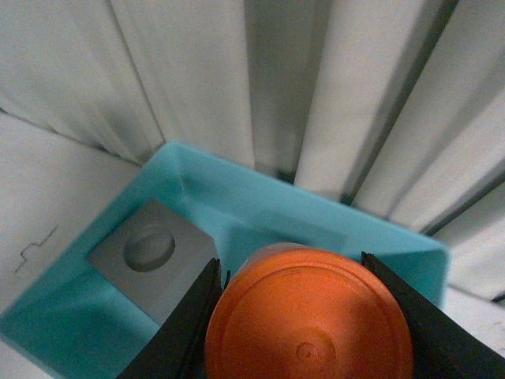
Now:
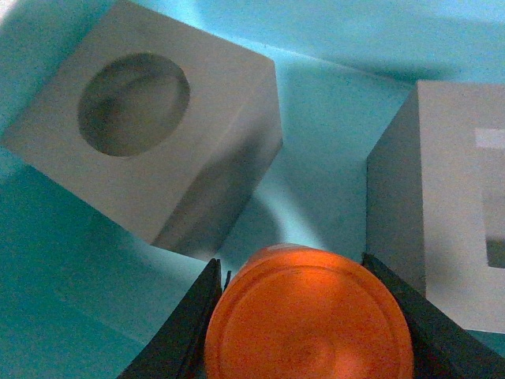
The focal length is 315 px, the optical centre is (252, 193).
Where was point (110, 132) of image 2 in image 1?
[136, 259]
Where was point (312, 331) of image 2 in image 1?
moved
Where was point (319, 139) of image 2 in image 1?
hidden
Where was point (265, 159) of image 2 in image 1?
hidden
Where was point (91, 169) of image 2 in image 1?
[126, 276]
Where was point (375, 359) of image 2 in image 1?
moved
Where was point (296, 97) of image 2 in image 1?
[233, 243]
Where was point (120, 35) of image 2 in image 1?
[148, 214]
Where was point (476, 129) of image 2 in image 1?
hidden
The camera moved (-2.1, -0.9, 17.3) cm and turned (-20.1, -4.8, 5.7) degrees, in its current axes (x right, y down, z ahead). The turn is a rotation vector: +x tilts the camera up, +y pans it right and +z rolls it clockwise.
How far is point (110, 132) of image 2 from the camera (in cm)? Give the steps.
In image 1: (136, 259)
Lens distortion: small
Corrected for the turn = (136, 259) rotated by (20.1, 4.8, -5.7) degrees = (168, 157)
Shift in x = 168 - 110 = 58 px
Pixels from centre = 168 - 252 = -84 px
Depth = (focal length * move right - pixels from centre * move ahead) / shift = (315 * (-2.1) - (-84) * 17.3) / 58 = (-661.5 - (-1453.2)) / 58 = 791.7 / 58 = 13.7 cm
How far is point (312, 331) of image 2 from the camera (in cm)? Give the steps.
In image 1: it moved, so can't triangulate
Estimated depth: about 7.1 cm
